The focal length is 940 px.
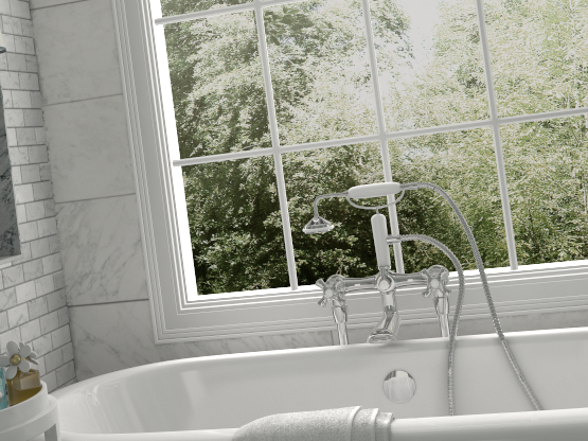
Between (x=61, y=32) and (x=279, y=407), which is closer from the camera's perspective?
(x=279, y=407)

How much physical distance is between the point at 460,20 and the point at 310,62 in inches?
53.9

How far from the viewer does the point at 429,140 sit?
8205 mm

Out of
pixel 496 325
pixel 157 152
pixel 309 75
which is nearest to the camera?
pixel 496 325

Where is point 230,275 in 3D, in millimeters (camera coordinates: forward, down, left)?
(8763, 498, 588)

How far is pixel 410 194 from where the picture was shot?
8.30 meters

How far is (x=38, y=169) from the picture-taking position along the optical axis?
3.41 meters

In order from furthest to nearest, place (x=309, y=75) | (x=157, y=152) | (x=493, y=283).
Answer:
(x=309, y=75)
(x=157, y=152)
(x=493, y=283)

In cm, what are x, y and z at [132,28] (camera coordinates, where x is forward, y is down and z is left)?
(335, -70, 59)

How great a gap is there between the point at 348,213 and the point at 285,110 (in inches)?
42.8

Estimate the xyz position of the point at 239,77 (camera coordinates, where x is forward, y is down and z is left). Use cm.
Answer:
(854, -131, 50)

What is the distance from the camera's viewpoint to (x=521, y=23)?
7913 mm

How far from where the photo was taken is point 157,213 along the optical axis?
3.41 meters

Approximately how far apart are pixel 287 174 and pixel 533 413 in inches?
255

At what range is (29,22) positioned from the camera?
3.42 m

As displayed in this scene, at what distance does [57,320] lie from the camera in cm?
345

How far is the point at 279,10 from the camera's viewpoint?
839cm

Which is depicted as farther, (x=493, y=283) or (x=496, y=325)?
(x=493, y=283)

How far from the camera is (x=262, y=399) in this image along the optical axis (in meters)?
3.07

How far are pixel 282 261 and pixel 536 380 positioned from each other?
5837 millimetres

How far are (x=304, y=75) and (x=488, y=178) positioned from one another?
6.12 feet

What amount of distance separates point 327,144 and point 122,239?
84 centimetres

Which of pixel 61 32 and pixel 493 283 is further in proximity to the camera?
pixel 61 32
